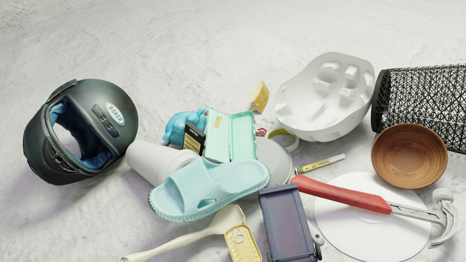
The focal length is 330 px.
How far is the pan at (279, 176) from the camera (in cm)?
78.7
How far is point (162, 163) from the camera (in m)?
0.782
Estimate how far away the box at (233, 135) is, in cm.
86.4
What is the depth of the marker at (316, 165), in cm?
83.1
